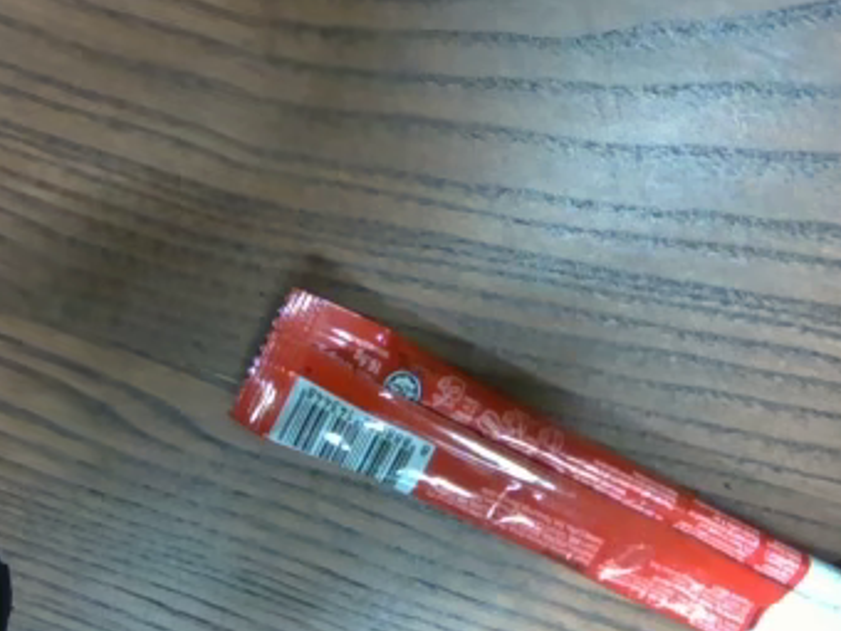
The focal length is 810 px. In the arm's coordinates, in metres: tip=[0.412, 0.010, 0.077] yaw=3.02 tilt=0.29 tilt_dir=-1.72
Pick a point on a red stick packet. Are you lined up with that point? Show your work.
Red stick packet: pixel (315, 404)
Spot straight below the gripper: (413, 403)
Offset right in the picture ≈ -0.021 m
Offset up in the picture ≈ -0.001 m
Picture right, in the arm's axes = (cos(yaw), sin(yaw)) = (cos(3.02), sin(3.02)) = (-0.993, 0.121)
Picture up, in the arm's axes = (-sin(yaw), cos(yaw)) = (-0.121, -0.993)
Move = offset right · picture right + offset up · picture up = -0.021 · (-0.993, 0.121) + (-0.001) · (-0.121, -0.993) = (0.021, -0.002) m
Target = tip + move = (0.412, 0.010) + (0.021, -0.002) = (0.433, 0.008) m
Distance to move = √(0.021² + (-0.002)²) = 0.021 m
Lined up (within 0.02 m)? 0.021 ≥ 0.02, so no
